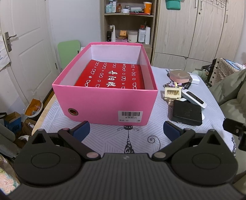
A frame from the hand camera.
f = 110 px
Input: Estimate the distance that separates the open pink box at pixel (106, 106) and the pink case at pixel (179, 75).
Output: 0.310 m
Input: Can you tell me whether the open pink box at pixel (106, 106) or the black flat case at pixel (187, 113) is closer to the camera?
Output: The open pink box
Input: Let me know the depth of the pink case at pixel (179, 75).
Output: 0.392 m
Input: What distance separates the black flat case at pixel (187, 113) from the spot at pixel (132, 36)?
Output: 1.015 m
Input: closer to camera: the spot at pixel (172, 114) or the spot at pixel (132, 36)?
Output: The spot at pixel (172, 114)
